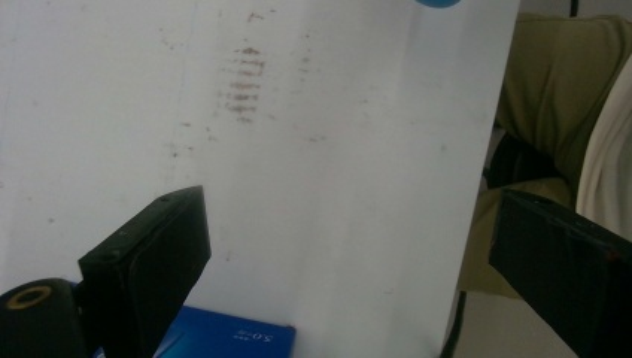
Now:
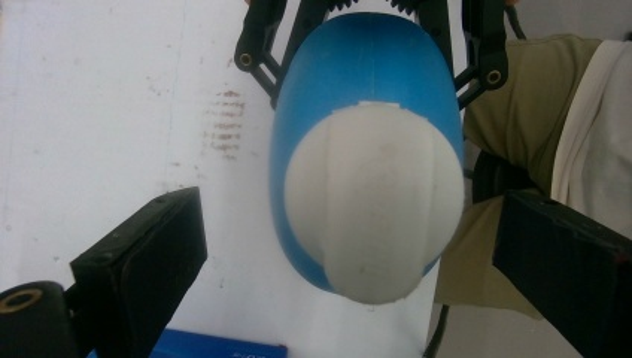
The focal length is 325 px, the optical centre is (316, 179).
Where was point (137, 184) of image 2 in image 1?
[143, 144]
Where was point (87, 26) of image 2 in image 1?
out of view
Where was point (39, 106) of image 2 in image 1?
[40, 54]
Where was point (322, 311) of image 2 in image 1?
[336, 291]
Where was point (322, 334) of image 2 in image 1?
[334, 317]
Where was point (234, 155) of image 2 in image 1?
[250, 118]
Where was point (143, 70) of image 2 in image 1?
[156, 21]
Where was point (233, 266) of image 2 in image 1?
[242, 238]
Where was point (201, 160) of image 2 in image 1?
[214, 121]
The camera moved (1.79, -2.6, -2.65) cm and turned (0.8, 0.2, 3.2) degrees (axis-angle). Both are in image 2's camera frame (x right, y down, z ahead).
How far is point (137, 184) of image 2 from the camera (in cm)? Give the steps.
In image 1: (143, 144)
Lens distortion: small
Without the rotation = (143, 144) rotated by (-0.8, -0.2, -3.2) degrees = (140, 158)
Disparity in y = 158 - 184 = -26 px
Pixels from centre = 158 - 179 = -21 px
Depth = (focal length × move down - pixels from centre × move ahead) / disparity = (325 × (-2.6) - (-21) × (-2.65)) / (-26) = (-845 - 55.65) / (-26) = -900.65 / (-26) = 34.6 cm
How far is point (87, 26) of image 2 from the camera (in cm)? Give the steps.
In image 1: out of view, so can't triangulate
Estimated depth ≈ 34.8 cm
